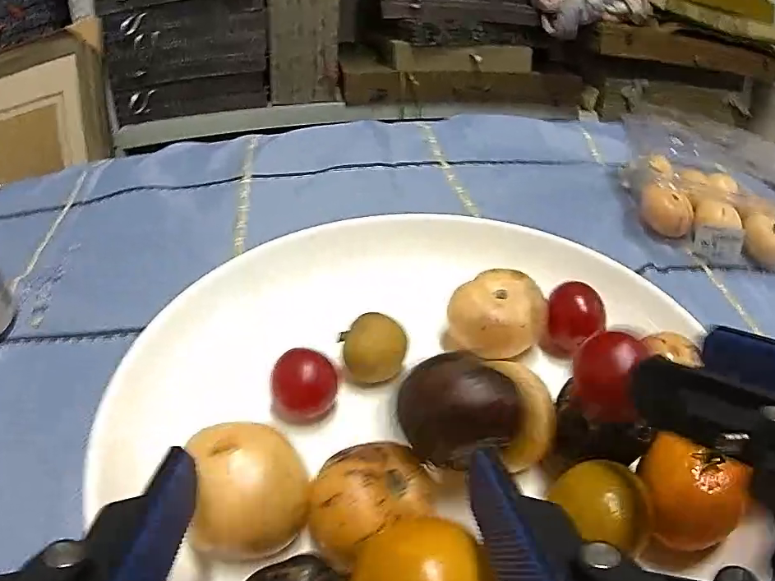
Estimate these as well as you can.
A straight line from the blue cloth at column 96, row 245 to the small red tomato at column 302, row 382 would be 0.222 m long.
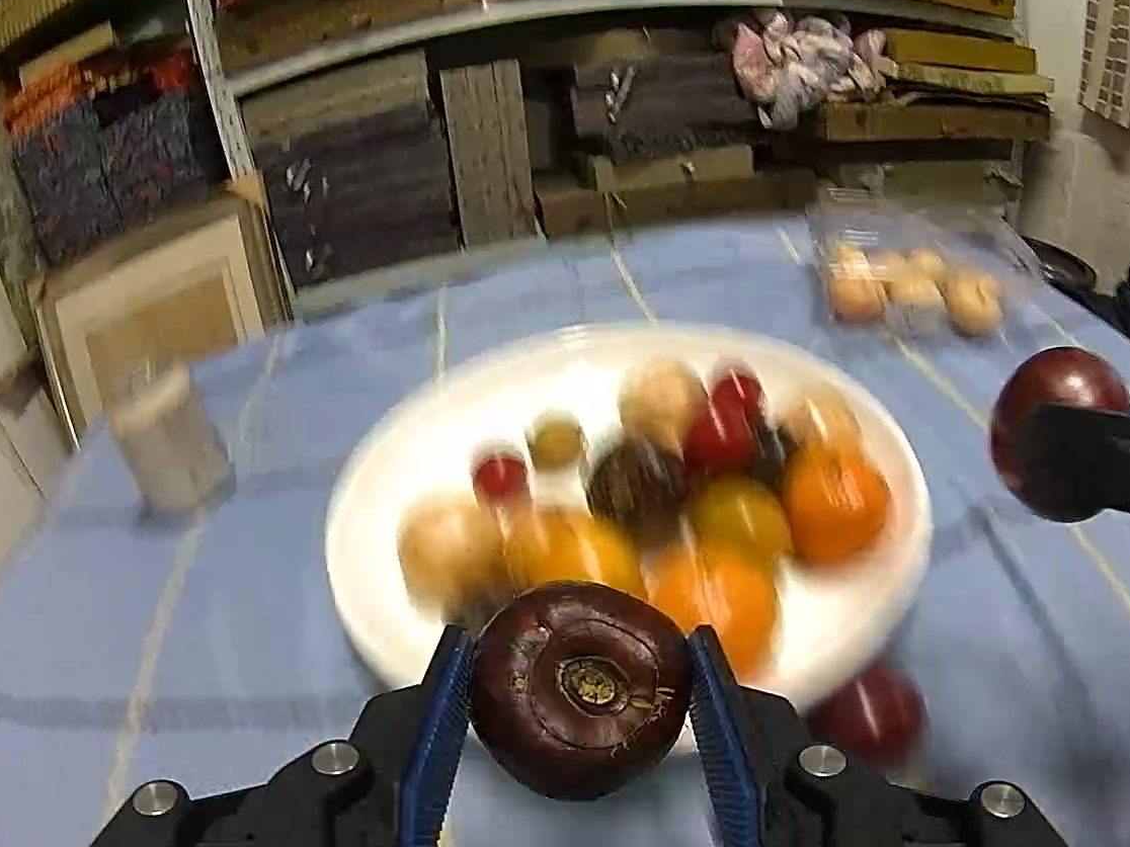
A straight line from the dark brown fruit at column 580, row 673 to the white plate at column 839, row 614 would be 0.146 m long.
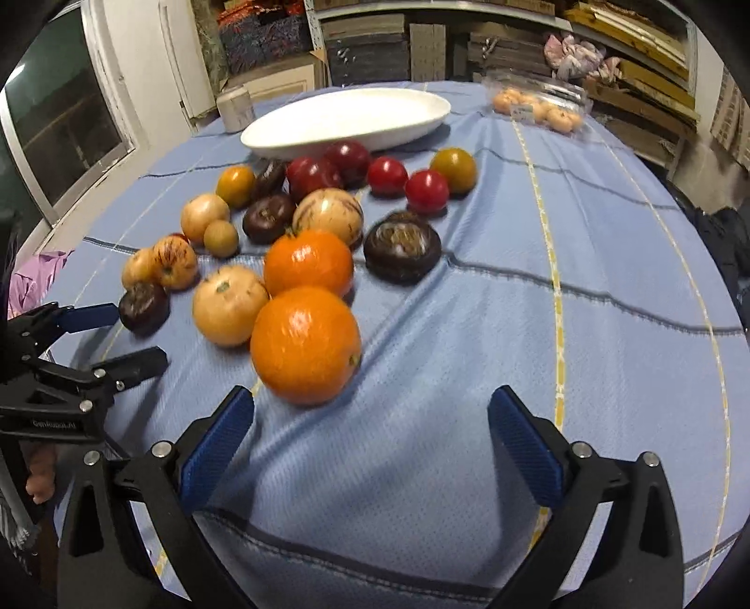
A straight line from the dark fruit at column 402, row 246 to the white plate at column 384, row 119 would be 0.283 m long.
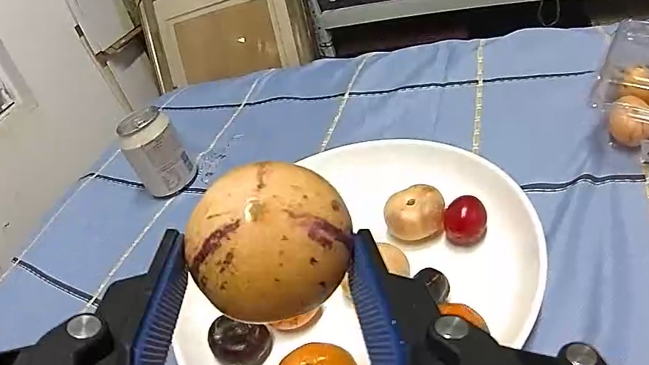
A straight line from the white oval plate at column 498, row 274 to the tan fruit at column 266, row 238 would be 0.222 m long.
